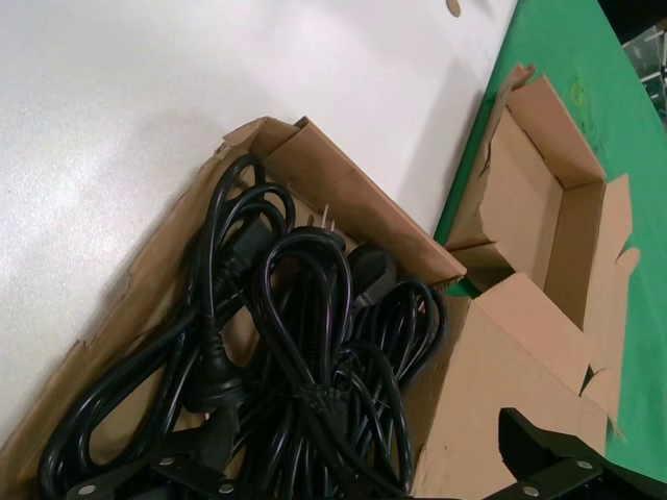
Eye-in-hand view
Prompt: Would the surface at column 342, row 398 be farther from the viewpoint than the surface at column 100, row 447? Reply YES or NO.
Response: YES

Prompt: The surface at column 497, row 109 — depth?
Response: 42.2 cm

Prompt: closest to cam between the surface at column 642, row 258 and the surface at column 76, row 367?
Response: the surface at column 76, row 367

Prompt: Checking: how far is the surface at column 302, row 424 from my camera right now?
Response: 20.6 cm

